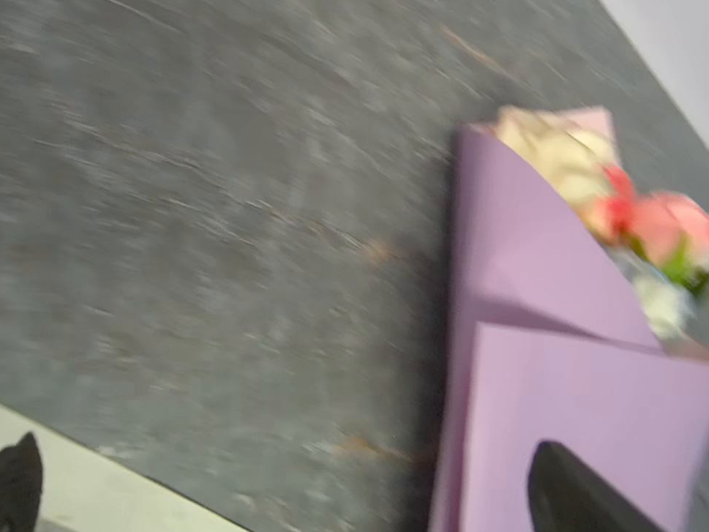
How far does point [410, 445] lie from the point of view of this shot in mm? 306 millimetres
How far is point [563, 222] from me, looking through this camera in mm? 322 millimetres
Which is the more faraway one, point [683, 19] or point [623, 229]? point [683, 19]
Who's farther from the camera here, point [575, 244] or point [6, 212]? point [575, 244]
